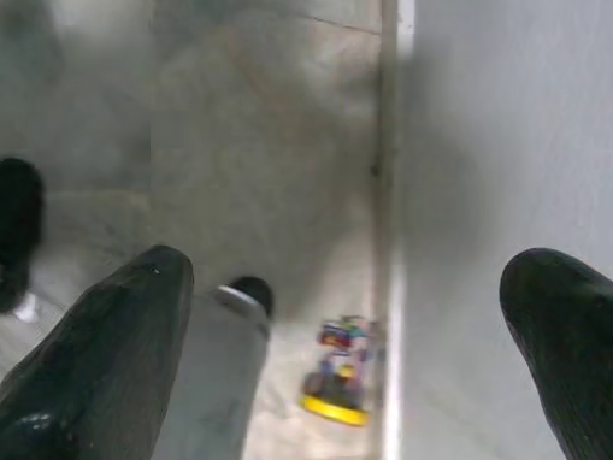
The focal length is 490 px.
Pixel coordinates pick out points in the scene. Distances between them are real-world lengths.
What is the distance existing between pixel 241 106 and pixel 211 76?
54 mm

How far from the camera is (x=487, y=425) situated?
1.164ft

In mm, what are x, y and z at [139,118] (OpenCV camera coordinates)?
(-215, -143, 626)

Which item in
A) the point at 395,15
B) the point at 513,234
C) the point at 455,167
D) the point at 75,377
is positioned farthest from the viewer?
the point at 395,15

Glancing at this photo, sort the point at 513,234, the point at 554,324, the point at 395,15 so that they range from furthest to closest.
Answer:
the point at 395,15
the point at 513,234
the point at 554,324

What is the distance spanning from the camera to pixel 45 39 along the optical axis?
622 mm

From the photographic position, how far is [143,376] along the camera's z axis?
73 millimetres

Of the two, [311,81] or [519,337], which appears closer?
[519,337]

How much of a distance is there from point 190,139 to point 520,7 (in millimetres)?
432

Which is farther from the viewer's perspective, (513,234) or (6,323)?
(6,323)

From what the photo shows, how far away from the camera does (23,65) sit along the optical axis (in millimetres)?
621

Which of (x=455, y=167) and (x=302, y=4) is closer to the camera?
(x=455, y=167)

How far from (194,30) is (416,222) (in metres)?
0.374

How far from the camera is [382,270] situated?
62.9 cm

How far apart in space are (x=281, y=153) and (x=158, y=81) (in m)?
0.182

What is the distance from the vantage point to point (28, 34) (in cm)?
62.1

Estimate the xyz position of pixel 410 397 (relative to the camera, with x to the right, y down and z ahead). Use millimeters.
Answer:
(119, 194, 561)

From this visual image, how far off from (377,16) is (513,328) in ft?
2.016

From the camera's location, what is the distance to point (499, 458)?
336mm

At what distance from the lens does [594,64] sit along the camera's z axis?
0.763ft

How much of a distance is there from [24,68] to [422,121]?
19.68 inches

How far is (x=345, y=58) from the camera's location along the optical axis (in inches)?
25.06

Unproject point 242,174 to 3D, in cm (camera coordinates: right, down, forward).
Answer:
(-8.3, -7.2, 63.0)
